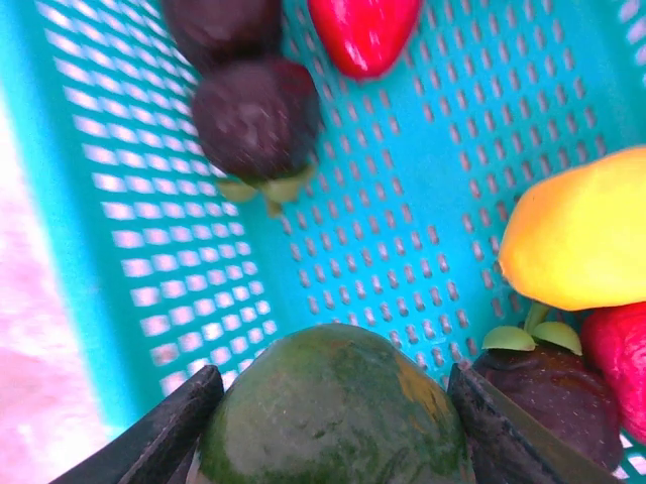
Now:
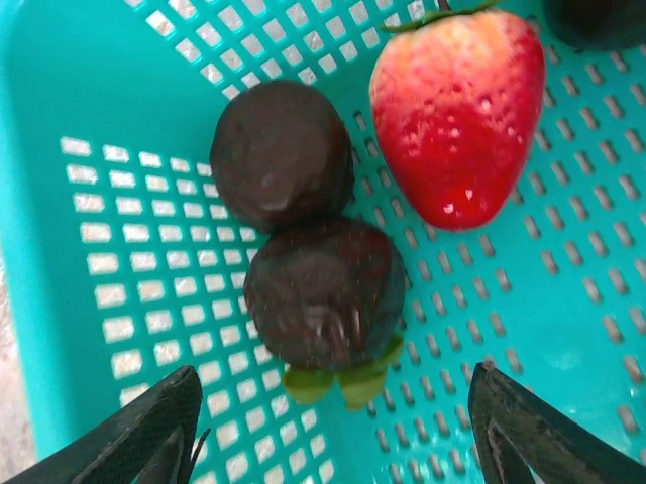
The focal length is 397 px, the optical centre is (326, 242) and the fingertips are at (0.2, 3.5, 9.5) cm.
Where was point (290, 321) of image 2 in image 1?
[229, 119]
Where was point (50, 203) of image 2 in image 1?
out of view
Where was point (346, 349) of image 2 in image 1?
[273, 144]
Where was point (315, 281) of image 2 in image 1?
[251, 88]
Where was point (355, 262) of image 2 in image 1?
[283, 78]
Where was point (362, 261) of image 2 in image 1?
[288, 77]
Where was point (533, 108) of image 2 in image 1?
out of view
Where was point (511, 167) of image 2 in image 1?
[404, 25]
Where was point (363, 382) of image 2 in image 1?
[283, 178]
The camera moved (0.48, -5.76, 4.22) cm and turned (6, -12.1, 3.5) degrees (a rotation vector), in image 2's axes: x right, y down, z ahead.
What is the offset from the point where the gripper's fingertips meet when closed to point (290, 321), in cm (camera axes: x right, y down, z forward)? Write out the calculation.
In image 1: (229, 119)
Lens distortion: small
Corrected for the turn = (229, 119) rotated by (-6, 12.1, -3.5) degrees = (310, 170)
Parallax in y = 170 - 321 = -151 px
Pixels from centre = 170 - 242 = -72 px
Depth = (focal length * move down - pixels from centre * move ahead) / parallax = (397 * (-5.76) - (-72) * 4.22) / (-151) = (-2286.72 - (-303.84)) / (-151) = -1982.88 / (-151) = 13.1 cm
Right of the camera = (x - centre x) * depth / focal length = (290 - 326) * 13.1 / 397 = -1.2 cm
Down from the camera = (y - centre y) * depth / focal length = (321 - 242) * 13.1 / 397 = 2.6 cm
Offset = (right, down, depth) - fingertips = (-1.2, 2.6, 13.1) - (0.2, 3.5, 9.5) = (-1.4, -0.9, 3.6) cm
Is that point where the fingertips would close? no
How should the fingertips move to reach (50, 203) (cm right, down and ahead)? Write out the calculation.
In image 1: out of view, so can't triangulate
Depth by eye ~ 11.4 cm
Right of the camera = (x - centre x) * depth / focal length = (50 - 326) * 11.4 / 397 = -7.9 cm
Down from the camera = (y - centre y) * depth / focal length = (203 - 242) * 11.4 / 397 = -1.1 cm
Offset = (right, down, depth) - fingertips = (-7.9, -1.1, 11.4) - (0.2, 3.5, 9.5) = (-8.1, -4.6, 1.9) cm
Is that point where the fingertips would close? no
